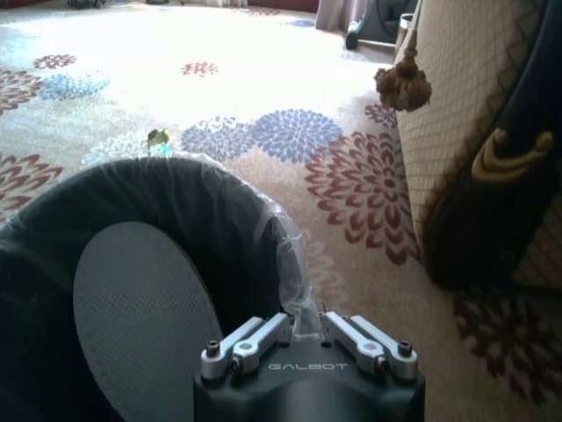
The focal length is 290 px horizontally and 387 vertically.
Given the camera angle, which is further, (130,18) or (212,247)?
(130,18)

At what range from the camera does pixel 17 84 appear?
135.9 centimetres

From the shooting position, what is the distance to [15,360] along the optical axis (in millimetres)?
188

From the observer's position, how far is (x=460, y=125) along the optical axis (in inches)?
22.33

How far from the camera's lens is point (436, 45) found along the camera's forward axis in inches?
31.40

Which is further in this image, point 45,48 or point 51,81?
point 45,48

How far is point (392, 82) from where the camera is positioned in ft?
1.585

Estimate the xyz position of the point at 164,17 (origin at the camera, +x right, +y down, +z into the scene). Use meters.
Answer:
(-1.001, -1.261, 2.391)

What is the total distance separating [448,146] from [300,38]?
5.692 feet

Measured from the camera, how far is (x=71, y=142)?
1.039m

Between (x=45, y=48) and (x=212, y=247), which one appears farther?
(x=45, y=48)

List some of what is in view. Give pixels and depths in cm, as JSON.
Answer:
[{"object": "green wrapper", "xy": [160, 137], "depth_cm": 103.4}, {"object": "trash bin", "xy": [176, 207], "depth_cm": 22.5}]

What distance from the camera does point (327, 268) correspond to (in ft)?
2.291

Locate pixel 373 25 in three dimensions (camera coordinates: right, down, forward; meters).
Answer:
(0.621, -0.989, 1.964)

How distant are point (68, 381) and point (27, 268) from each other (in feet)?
0.233

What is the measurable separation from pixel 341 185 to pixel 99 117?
1.002 meters

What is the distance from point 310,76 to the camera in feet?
5.095

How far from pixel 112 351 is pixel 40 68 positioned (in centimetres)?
185.8
